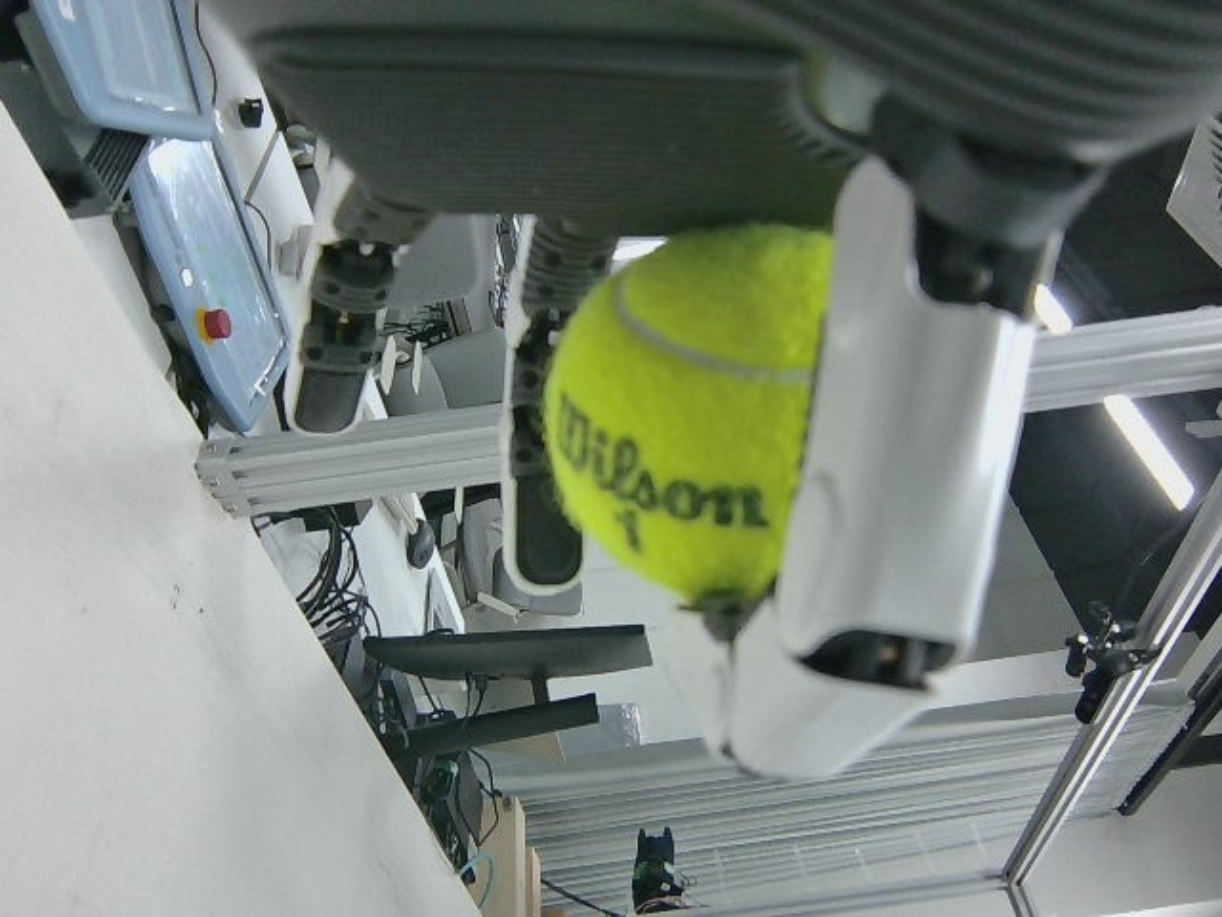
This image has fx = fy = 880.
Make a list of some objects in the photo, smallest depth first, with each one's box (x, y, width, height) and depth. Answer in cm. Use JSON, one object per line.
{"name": "aluminum profile beam", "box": [1025, 306, 197, 107], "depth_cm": 63.3}
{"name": "blue plastic panel", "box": [31, 0, 183, 139], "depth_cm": 65.4}
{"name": "aluminum profile beam", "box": [197, 405, 303, 111], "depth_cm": 69.4}
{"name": "red emergency stop button", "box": [199, 309, 34, 33], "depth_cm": 83.2}
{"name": "blue plastic panel", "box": [130, 139, 158, 293], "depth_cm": 84.9}
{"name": "aluminum profile beam", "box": [1004, 476, 218, 409], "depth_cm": 104.9}
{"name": "black computer monitor", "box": [365, 625, 286, 57], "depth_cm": 106.5}
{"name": "black computer monitor", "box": [388, 693, 212, 69], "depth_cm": 117.5}

